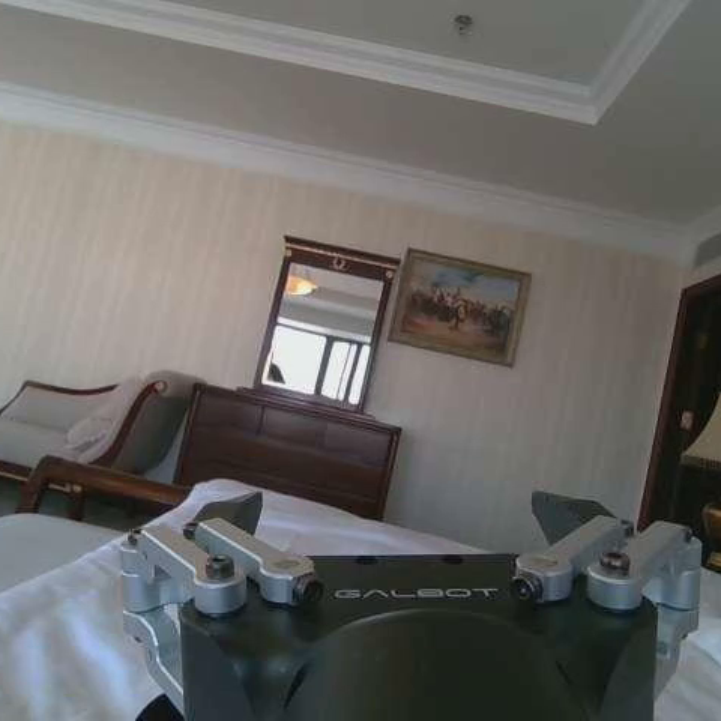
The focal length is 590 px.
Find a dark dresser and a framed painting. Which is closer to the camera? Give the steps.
Dark dresser: pixel (322, 454), depth ≈ 321.1 cm
Framed painting: pixel (458, 307), depth ≈ 374.3 cm
Comparison: 321.1 < 374.3
Answer: dark dresser
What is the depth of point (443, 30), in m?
2.579
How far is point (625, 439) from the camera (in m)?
3.666
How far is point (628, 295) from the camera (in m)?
3.738
